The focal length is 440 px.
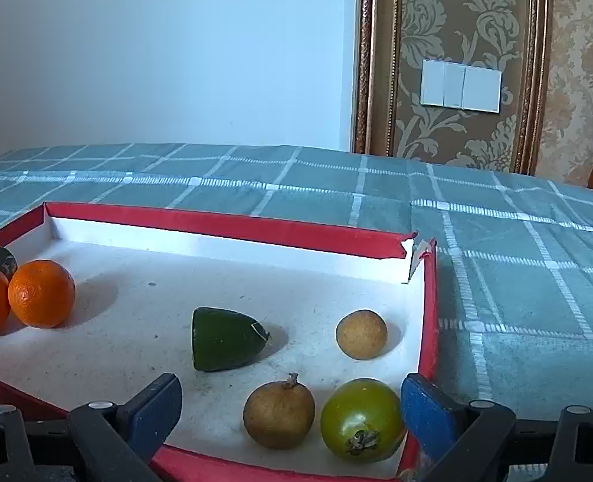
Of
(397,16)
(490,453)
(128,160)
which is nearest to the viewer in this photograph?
(490,453)

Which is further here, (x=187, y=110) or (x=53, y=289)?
(x=187, y=110)

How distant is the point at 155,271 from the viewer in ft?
0.983

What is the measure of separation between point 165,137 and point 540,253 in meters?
0.741

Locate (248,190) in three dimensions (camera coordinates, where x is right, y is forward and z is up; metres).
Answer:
(-0.050, 0.458, 0.053)

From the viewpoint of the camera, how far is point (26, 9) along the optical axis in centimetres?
71.0

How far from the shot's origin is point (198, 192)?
0.456 metres

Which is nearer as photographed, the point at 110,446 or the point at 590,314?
the point at 110,446

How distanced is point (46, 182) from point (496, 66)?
805 millimetres

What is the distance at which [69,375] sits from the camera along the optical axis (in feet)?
0.663

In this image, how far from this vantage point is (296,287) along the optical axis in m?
0.283

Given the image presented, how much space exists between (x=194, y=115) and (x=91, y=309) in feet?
2.187

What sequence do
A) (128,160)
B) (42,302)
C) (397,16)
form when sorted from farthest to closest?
(397,16), (128,160), (42,302)

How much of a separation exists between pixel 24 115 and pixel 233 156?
589 mm

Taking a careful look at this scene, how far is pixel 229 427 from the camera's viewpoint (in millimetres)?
182

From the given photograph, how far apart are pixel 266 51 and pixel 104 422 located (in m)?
0.836

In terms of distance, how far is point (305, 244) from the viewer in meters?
0.295

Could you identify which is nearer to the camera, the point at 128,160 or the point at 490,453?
the point at 490,453

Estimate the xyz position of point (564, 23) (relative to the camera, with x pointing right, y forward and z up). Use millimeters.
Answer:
(596, 767, 501)

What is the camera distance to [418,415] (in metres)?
0.112

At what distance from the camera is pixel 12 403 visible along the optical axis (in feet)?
0.496

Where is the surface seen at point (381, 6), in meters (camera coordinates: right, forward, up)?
(0.150, 0.695, 0.418)

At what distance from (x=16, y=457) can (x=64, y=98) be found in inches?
36.55
